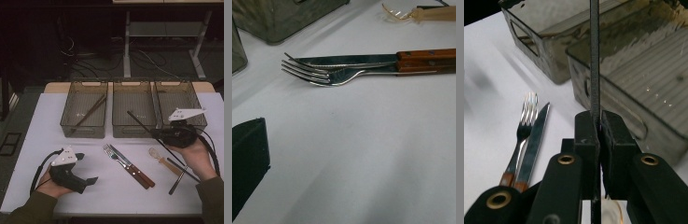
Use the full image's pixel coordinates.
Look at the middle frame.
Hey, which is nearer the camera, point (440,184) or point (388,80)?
Point (440,184).
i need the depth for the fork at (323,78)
7.2 inches.
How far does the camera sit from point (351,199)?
4.9 inches.
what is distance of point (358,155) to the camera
5.6 inches.
